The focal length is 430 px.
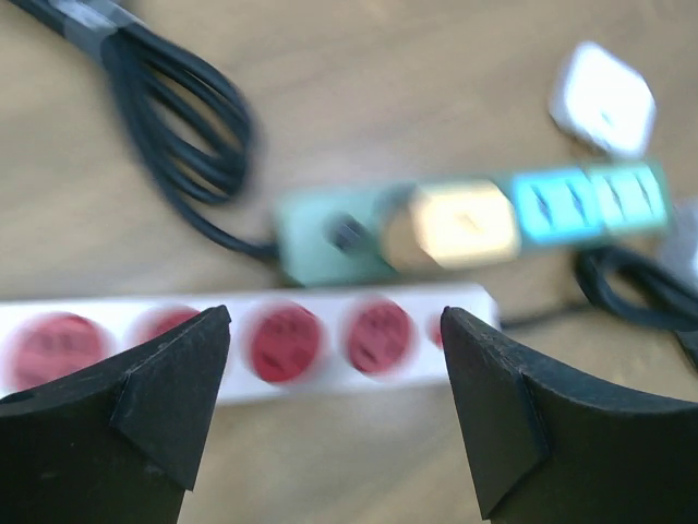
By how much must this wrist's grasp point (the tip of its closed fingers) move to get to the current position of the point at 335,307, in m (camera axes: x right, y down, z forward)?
(-0.002, 0.002, 0.050)

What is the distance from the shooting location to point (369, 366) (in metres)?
0.200

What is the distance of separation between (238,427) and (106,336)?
0.078 m

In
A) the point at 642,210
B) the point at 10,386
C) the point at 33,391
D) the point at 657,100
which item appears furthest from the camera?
the point at 657,100

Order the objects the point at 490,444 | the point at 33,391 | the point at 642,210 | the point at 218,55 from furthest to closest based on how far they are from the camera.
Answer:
the point at 218,55
the point at 642,210
the point at 490,444
the point at 33,391

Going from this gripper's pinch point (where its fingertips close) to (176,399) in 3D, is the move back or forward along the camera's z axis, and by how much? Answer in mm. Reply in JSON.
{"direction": "back", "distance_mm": 46}

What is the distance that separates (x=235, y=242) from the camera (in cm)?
20.3

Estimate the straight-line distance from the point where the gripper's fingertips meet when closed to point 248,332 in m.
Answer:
0.056

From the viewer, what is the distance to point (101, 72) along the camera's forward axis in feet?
0.680

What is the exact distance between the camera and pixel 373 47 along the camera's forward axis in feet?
0.826

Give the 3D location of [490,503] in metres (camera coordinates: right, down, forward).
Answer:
(0.033, 0.055, 0.100)

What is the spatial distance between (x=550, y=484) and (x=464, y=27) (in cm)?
28.0

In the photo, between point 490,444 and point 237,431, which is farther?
point 237,431

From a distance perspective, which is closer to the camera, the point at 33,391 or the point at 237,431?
the point at 33,391

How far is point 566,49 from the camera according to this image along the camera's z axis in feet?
0.969

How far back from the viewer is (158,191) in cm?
21.0

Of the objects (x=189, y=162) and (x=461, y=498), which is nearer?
(x=189, y=162)

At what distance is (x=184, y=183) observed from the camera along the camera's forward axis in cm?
20.4

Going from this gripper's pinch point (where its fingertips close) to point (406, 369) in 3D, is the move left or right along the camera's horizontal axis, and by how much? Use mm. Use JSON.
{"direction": "right", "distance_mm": 32}

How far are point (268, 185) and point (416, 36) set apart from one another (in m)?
0.134

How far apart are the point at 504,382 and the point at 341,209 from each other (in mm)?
134

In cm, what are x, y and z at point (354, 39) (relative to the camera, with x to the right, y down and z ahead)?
(0.2, -13.4, 24.9)

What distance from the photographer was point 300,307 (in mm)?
194

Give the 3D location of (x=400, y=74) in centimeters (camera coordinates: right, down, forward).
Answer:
(2.9, -11.6, 25.6)

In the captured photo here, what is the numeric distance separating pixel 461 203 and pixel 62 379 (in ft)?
0.463

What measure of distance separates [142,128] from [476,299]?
0.182 meters

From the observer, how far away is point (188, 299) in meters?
0.193
